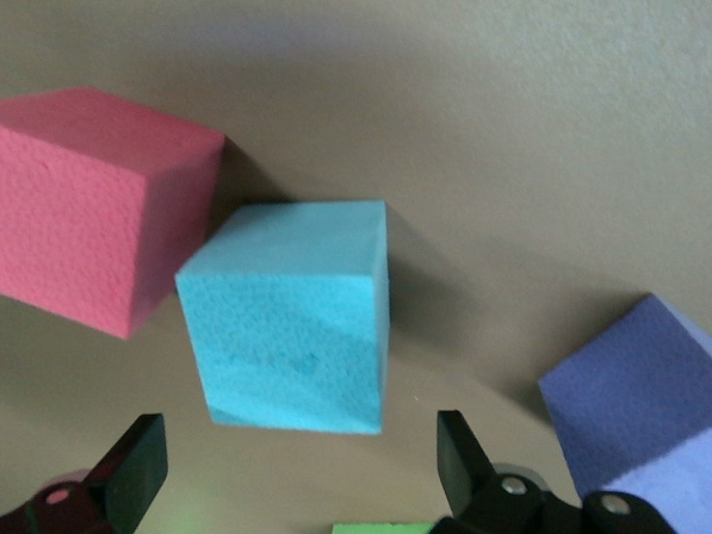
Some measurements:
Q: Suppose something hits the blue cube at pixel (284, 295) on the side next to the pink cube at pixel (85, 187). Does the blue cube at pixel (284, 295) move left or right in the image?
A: Right
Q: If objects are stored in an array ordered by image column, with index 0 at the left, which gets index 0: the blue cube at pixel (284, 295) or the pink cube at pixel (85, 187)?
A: The pink cube
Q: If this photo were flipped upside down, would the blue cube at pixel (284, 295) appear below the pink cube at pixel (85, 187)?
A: No
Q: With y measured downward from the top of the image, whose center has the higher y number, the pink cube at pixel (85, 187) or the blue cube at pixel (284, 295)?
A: The blue cube
